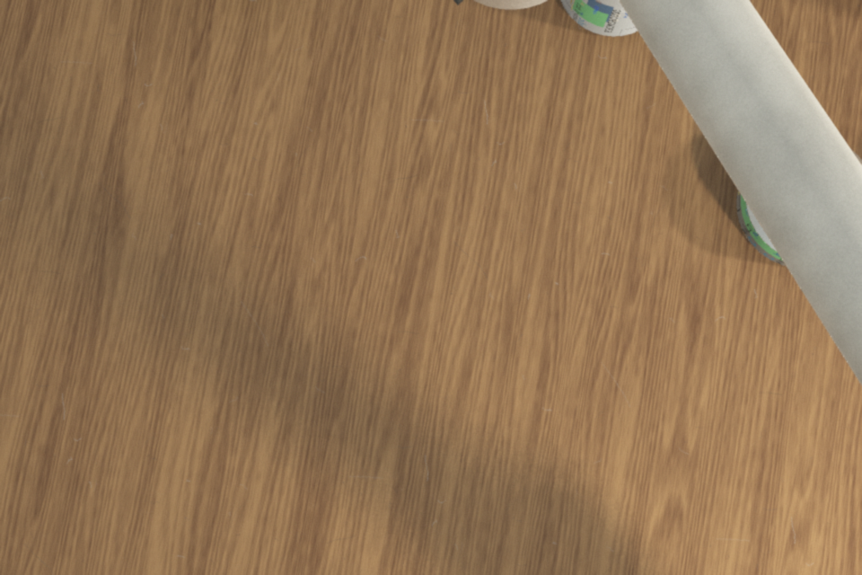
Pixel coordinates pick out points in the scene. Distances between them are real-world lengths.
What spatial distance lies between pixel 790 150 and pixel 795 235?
0.029 metres

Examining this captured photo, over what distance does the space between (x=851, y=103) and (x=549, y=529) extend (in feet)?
1.160

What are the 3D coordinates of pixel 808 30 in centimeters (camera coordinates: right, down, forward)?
(25.9, -17.6, 94.1)

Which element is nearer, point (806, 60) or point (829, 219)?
point (829, 219)

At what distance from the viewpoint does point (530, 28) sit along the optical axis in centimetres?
94.1

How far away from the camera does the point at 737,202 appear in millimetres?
918

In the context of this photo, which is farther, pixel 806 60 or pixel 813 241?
pixel 806 60

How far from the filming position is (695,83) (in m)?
0.493

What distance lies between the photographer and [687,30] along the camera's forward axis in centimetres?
49.5

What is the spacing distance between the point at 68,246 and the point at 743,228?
1.480ft

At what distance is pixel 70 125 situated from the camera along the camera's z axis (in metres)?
0.931

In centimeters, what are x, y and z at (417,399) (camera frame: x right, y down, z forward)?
(-0.9, 7.4, 90.8)

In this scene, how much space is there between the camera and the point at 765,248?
900 millimetres

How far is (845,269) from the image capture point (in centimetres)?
45.3

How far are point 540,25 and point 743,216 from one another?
7.48 inches

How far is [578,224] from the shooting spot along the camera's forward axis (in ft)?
3.029

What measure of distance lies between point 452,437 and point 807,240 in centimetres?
47.1

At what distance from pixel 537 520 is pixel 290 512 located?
0.530 feet

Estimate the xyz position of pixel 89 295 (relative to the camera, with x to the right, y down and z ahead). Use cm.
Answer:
(-22.8, 0.5, 91.6)

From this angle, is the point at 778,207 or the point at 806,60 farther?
the point at 806,60

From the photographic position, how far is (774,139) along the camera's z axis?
0.472m
